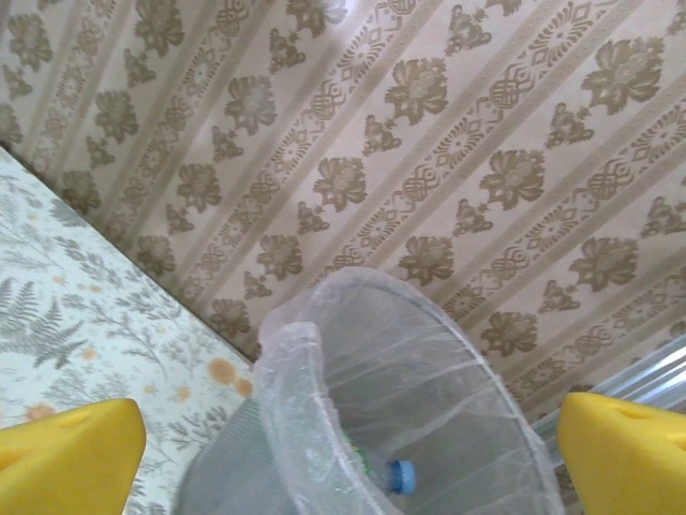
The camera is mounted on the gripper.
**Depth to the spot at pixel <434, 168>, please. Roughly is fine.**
47 cm

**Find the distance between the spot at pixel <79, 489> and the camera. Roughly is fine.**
7 cm

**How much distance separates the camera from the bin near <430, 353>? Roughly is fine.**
46 cm

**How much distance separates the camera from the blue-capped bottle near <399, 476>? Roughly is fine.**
43 cm

